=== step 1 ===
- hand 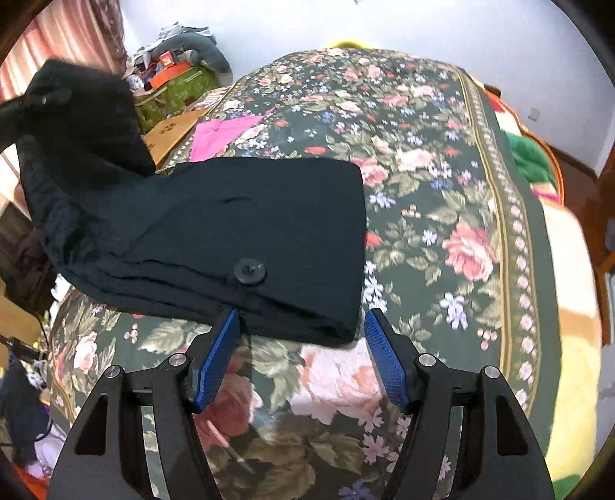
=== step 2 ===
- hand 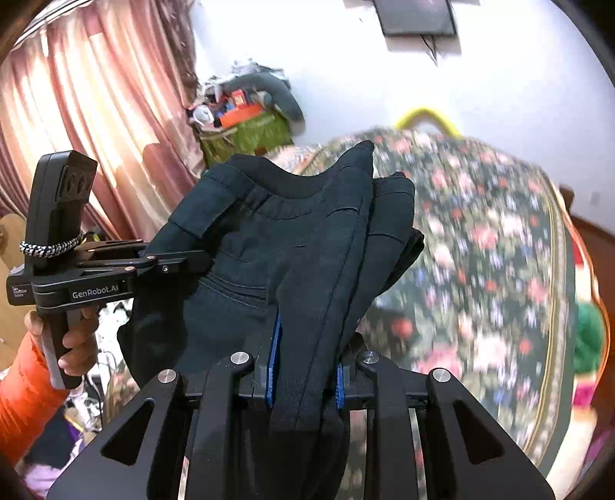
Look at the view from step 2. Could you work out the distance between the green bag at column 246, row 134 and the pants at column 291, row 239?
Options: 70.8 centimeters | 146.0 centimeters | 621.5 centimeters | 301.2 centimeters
146.0 centimeters
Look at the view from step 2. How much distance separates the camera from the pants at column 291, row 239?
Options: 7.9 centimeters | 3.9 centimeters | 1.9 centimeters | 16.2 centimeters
16.2 centimeters
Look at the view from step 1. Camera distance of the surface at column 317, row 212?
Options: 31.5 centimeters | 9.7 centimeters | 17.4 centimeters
17.4 centimeters
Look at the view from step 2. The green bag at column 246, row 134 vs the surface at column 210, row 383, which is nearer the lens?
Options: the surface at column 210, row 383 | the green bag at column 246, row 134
the surface at column 210, row 383
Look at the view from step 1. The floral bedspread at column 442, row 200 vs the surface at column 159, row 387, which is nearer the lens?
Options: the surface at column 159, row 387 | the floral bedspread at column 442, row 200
the surface at column 159, row 387
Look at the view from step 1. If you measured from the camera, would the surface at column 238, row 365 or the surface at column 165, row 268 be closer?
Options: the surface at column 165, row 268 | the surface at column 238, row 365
the surface at column 238, row 365
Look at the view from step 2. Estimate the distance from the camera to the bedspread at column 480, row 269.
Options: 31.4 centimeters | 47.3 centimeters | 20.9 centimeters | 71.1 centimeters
31.4 centimeters
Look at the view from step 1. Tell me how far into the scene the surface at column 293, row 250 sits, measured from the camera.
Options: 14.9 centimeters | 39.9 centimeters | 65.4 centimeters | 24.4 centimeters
14.9 centimeters
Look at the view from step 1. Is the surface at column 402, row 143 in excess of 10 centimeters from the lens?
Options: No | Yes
Yes
